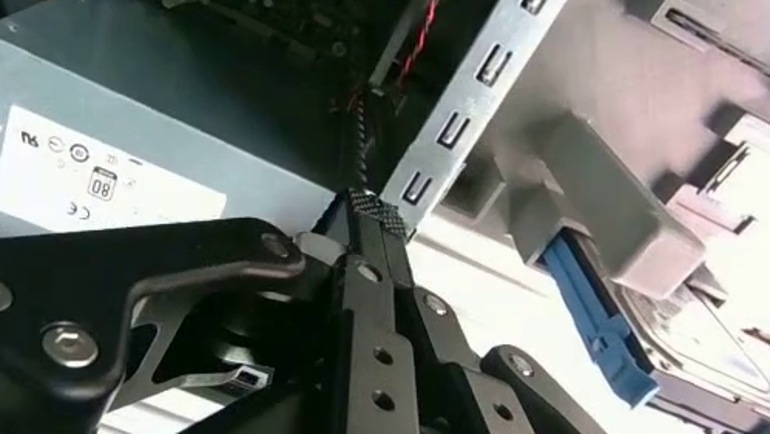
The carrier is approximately twenty-one millimetres in width.
